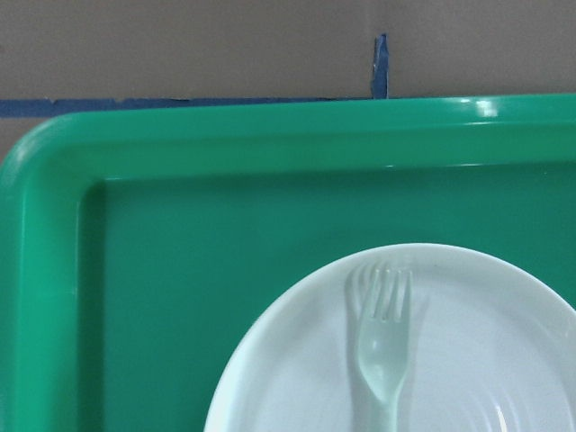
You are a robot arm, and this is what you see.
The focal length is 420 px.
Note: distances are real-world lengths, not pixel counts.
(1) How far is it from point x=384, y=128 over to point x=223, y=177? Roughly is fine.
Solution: 0.08 meters.
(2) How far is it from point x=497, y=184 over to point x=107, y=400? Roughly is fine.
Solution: 0.22 meters.
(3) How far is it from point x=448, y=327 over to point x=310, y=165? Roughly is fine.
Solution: 0.10 meters.
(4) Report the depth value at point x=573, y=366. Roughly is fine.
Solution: 0.19 meters.
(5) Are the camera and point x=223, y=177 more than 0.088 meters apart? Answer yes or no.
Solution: Yes.
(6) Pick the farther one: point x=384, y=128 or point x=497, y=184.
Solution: Point x=497, y=184.
